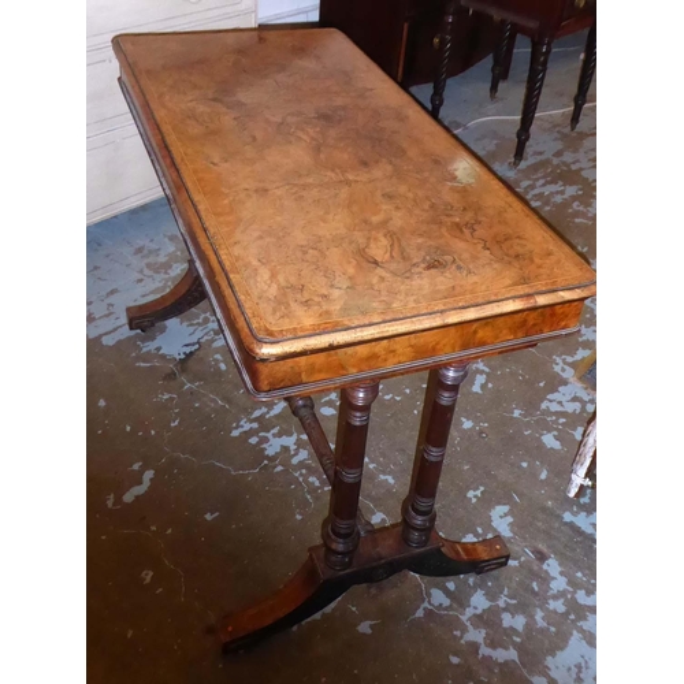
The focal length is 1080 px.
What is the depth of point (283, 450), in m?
2.068
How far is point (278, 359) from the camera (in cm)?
128.7
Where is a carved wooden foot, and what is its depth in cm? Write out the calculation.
Pixel: (361, 569)
Endpoints: (219, 627), (501, 539)
Apparent size = √((501 - 219)² + (627 - 539)²) = 295 px
Real size ≈ 48.0 cm
Depth = focal length × real size / apparent size = 1080 × 48.0 / 295 = 175.7 cm
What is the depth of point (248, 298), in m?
1.321
